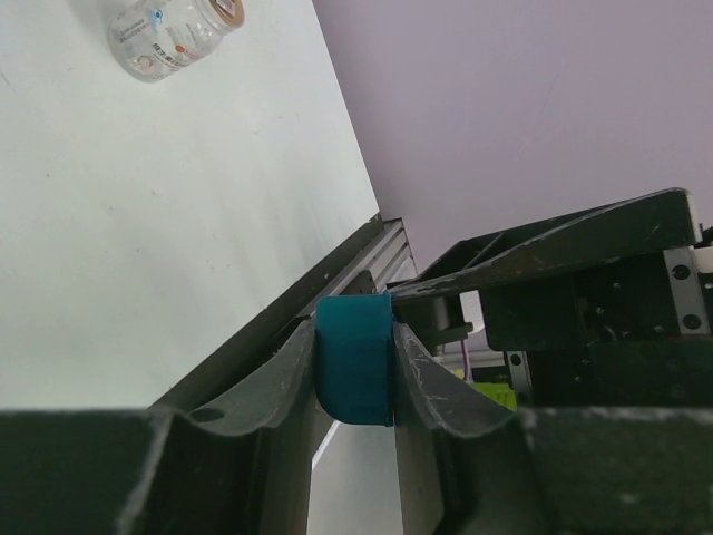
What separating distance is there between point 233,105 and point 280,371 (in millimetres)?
397

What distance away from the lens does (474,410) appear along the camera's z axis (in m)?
0.081

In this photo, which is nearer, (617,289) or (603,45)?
(617,289)

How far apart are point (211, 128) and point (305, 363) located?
13.85 inches

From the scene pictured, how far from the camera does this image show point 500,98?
2.247 ft

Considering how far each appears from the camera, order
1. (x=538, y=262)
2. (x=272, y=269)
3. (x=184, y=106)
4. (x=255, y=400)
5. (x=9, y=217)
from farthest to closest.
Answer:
(x=272, y=269) > (x=184, y=106) > (x=9, y=217) > (x=538, y=262) > (x=255, y=400)

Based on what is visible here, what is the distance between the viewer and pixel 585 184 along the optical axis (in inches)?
27.62

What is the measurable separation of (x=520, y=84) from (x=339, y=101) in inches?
11.11

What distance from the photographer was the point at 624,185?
2.241 feet

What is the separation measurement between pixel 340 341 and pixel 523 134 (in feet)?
2.178

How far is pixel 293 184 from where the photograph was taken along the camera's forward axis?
51.5cm

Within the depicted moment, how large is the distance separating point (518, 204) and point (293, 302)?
1.515 feet

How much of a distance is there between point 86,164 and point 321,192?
1.027ft

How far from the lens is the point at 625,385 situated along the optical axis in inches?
7.55

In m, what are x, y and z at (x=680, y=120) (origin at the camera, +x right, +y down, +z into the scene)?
(0.469, -0.220, 0.632)

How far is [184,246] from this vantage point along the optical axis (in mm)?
352

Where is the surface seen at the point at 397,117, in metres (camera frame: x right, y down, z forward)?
(0.063, -0.262, 0.743)

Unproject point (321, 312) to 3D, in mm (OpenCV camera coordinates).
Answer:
(-13, 14, 144)

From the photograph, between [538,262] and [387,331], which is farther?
[538,262]

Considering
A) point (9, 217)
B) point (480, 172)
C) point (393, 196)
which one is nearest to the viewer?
point (9, 217)

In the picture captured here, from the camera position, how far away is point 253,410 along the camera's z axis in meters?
0.086

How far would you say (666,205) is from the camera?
16.6 centimetres

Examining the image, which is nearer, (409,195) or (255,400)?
(255,400)
